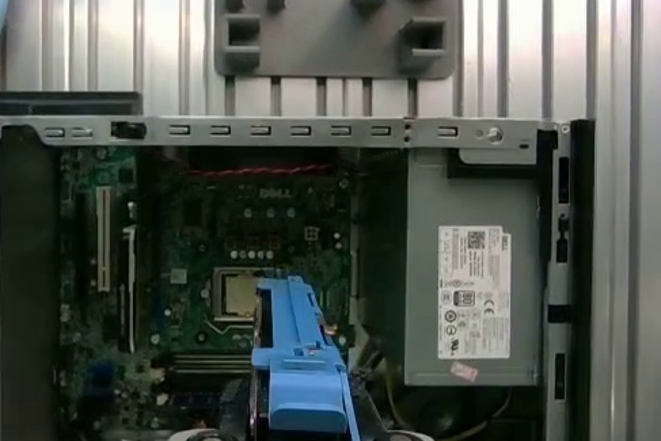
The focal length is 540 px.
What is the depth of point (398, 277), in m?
0.33
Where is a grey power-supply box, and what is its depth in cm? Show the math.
Location: (474, 269)
Opposite edges: (464, 148), (464, 384)
Size in pixels = 384 - 148 = 236 px
Physical size ≈ 13.8 cm
Distance = focal length · physical size / size in pixels = 540 · 13.8 / 236 = 31.6 cm
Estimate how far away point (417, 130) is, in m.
0.30
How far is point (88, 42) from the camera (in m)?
0.46
